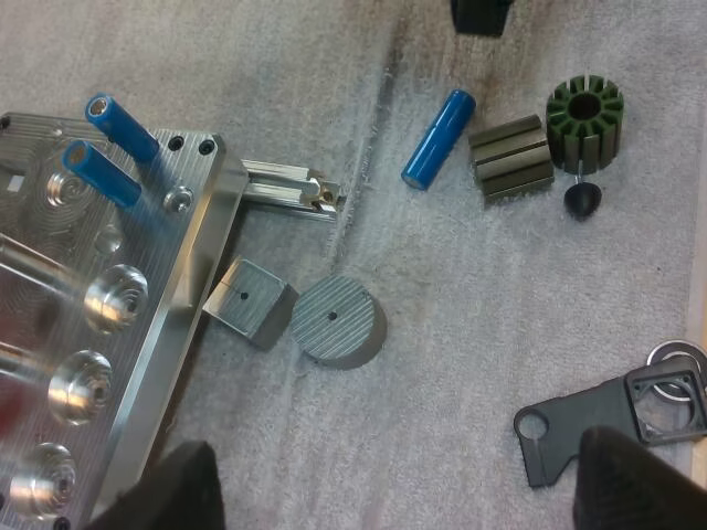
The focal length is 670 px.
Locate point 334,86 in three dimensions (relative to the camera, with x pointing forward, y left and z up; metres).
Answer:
(0.469, 0.023, 0.133)

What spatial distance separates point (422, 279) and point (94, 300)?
7.53 inches

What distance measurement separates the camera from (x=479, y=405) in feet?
1.20

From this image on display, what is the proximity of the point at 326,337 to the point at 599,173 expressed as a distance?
18.4 centimetres

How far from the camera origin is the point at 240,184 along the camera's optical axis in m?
0.43

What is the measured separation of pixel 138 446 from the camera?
378 millimetres

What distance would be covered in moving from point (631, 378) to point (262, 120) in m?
0.30

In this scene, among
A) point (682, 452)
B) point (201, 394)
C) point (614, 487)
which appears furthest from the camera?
point (201, 394)

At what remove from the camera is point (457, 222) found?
16.07 inches

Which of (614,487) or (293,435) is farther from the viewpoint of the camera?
(293,435)

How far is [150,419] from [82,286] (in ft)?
0.29

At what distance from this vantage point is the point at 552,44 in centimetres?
43.2

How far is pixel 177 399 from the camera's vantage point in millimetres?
419

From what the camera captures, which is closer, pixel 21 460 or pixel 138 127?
pixel 21 460

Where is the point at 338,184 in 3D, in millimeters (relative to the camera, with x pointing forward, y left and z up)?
(435, 19, 60)

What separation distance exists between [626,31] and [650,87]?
4.4cm

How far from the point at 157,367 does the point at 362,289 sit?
0.12 metres

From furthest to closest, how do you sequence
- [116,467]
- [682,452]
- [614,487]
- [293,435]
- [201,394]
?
[201,394]
[293,435]
[116,467]
[682,452]
[614,487]

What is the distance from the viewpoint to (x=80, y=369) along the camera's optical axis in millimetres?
378

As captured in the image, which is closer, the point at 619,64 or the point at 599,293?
the point at 599,293

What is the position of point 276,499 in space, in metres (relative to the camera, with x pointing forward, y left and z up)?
(0.380, 0.051, -0.125)

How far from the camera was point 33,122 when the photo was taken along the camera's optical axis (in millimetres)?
456

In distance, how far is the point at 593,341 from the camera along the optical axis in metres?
0.36
